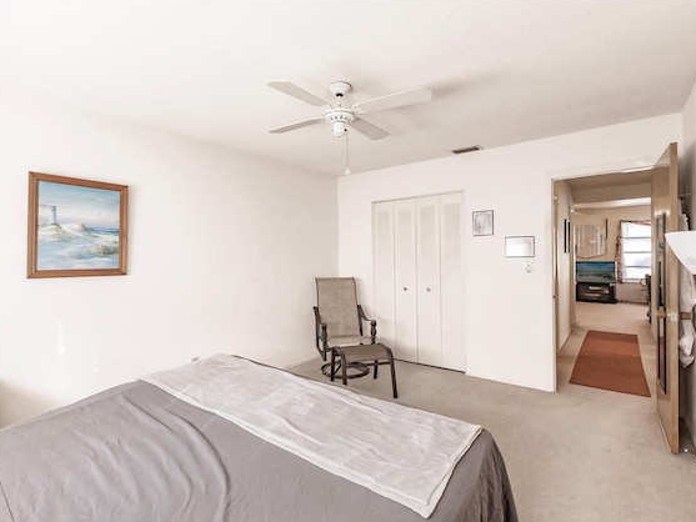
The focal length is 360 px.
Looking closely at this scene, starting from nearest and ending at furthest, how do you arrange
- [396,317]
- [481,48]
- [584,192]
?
[481,48]
[396,317]
[584,192]

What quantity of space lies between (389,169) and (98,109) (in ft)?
10.4

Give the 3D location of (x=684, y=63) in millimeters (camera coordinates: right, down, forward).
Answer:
(1981, -1171, 2247)

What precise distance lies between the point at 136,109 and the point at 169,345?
196 cm

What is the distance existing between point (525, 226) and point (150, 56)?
137 inches

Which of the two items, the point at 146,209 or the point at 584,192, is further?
the point at 584,192

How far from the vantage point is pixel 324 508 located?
112 centimetres

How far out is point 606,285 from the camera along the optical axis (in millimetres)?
9135

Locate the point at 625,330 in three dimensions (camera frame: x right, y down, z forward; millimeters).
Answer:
(4599, 1155, 6278)

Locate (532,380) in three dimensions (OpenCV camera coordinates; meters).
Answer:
(1.84, 1.19, 3.72)

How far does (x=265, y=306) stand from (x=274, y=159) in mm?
1672

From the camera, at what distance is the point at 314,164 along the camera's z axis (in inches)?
171

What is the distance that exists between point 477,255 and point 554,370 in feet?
4.38

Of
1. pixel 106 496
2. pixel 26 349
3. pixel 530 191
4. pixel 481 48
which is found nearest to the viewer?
pixel 106 496

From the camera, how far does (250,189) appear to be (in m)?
3.88

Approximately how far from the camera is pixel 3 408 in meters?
2.27

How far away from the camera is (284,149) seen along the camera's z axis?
146 inches

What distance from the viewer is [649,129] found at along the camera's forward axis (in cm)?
318

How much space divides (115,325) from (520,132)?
3914mm

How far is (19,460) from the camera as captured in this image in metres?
1.32

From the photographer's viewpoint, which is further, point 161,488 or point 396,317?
point 396,317

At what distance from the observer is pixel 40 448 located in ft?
4.59

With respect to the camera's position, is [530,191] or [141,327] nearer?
[141,327]
